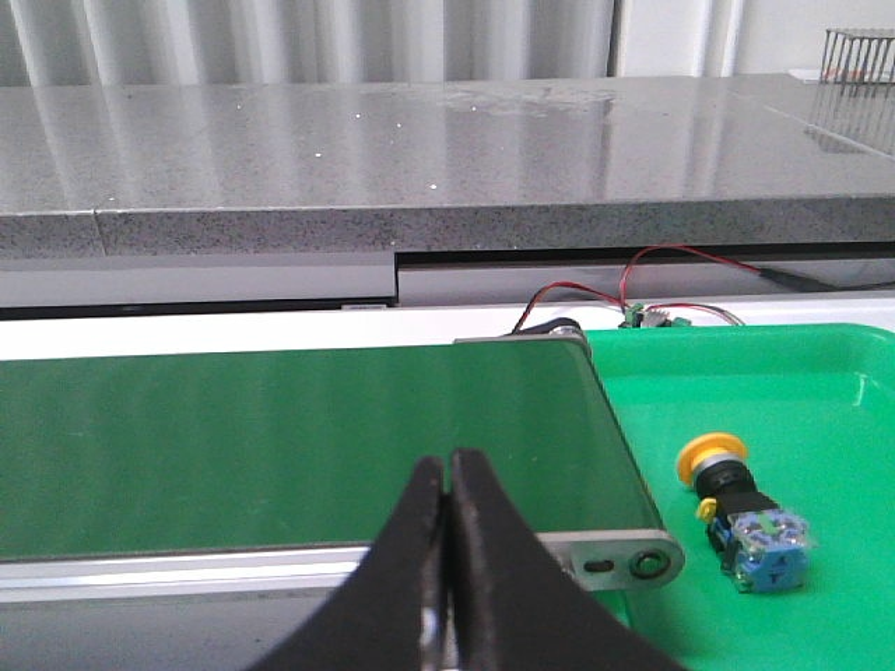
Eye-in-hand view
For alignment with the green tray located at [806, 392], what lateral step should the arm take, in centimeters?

right by 23.7

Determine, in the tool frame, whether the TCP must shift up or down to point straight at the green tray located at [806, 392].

down

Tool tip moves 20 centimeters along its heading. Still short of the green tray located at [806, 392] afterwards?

Yes

